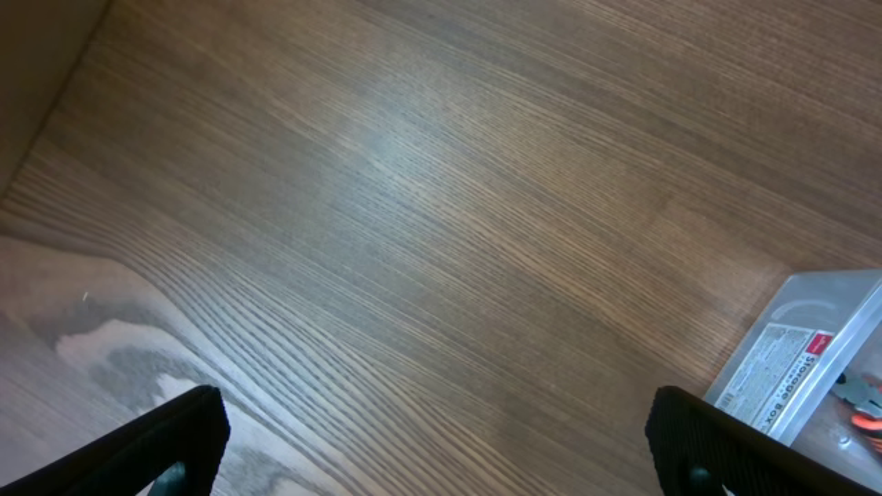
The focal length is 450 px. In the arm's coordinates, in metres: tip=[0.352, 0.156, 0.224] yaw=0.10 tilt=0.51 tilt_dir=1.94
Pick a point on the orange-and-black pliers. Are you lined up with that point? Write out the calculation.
Orange-and-black pliers: pixel (852, 390)
Where the gripper would land: (486, 306)
Gap right in the picture ~ 0.244 m
Gap up in the picture ~ -0.050 m
Picture right, in the arm's axes = (cos(yaw), sin(yaw)) = (cos(0.10), sin(0.10)) = (0.995, 0.100)
Picture up, in the arm's axes = (-sin(yaw), cos(yaw)) = (-0.100, 0.995)
Move = gap right * picture right + gap up * picture up = 0.244 * (0.995, 0.100) + (-0.050) * (-0.100, 0.995) = (0.248, -0.025) m
Target = tip + move = (0.352, 0.156) + (0.248, -0.025) = (0.600, 0.131) m
Length of the move = sqrt(0.248**2 + (-0.025)**2) = 0.249 m
Lined up (within 0.02 m)? 0.249 >= 0.02, so no
